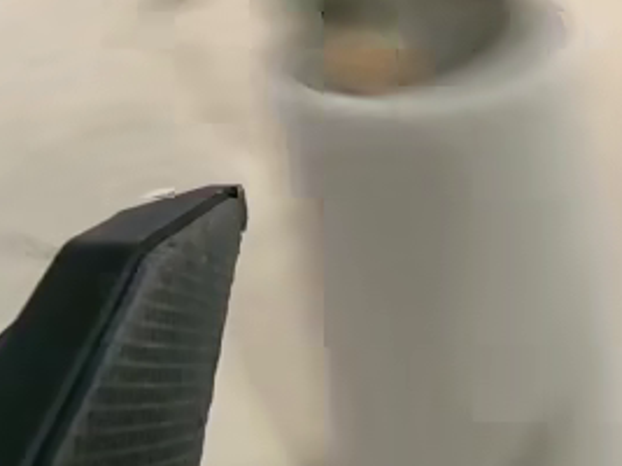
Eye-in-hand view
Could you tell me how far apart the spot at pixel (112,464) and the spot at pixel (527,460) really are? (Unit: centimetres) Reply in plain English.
Roughly 13.0 centimeters in a straight line.
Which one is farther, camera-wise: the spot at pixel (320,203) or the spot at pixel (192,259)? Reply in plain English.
Looks like the spot at pixel (320,203).
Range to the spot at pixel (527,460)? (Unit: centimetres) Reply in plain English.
Its depth is about 18.4 centimeters.
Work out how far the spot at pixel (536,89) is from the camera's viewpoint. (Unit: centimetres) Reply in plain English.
Roughly 15.2 centimeters.
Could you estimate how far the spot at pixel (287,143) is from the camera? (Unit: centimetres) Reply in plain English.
The camera is 17.5 centimeters from the spot at pixel (287,143).
